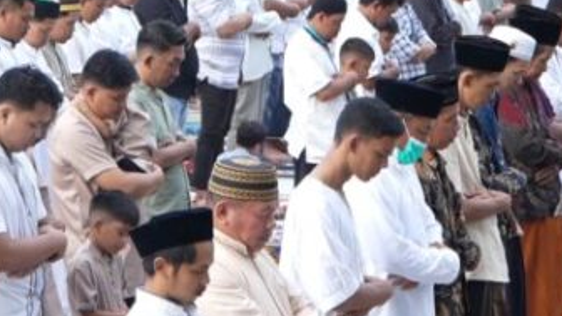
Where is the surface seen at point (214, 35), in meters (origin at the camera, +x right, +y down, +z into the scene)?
(-0.41, -0.76, 14.91)

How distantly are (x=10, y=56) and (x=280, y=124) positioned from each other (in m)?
6.20

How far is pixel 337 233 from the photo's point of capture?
8.38 metres

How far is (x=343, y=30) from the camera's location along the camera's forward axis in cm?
1354

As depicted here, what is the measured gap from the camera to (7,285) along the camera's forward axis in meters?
8.66

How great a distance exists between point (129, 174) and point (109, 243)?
0.69 metres

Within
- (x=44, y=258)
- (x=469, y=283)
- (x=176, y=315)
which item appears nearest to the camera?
(x=176, y=315)

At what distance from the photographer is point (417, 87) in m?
9.26

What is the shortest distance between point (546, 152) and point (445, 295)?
179 cm

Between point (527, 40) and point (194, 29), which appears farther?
point (194, 29)

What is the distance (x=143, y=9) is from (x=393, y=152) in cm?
551

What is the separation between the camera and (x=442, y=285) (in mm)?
9530

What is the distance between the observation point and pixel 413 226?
9.05 m

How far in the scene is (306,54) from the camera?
12748mm

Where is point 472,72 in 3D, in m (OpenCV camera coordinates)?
(0.81, -0.36, 10.20)

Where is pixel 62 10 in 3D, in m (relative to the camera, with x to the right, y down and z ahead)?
(-1.06, -0.72, 11.71)

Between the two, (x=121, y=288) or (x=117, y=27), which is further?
(x=117, y=27)

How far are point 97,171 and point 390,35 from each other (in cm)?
419

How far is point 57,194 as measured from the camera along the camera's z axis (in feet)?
31.7

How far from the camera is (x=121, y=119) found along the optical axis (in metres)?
9.87

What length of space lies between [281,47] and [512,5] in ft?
6.03

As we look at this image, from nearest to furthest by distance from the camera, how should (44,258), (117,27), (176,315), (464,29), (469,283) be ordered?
(176,315) → (44,258) → (469,283) → (117,27) → (464,29)
